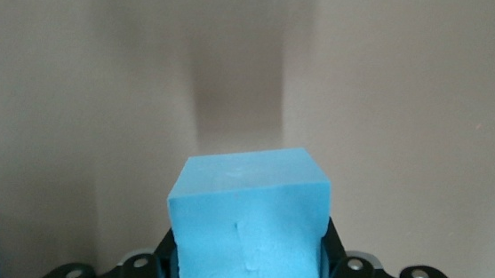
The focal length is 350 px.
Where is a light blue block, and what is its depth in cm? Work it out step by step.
Location: (249, 212)
Opposite edges: (175, 235), (322, 235)
Size in pixels = 322 − 175 = 147 px
True size ≈ 5.6 cm
Distance = focal length × true size ÷ size in pixels = 350 × 5.6 ÷ 147 = 13.3 cm
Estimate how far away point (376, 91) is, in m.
0.261
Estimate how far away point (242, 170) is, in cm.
15.1
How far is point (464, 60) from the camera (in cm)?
26.3
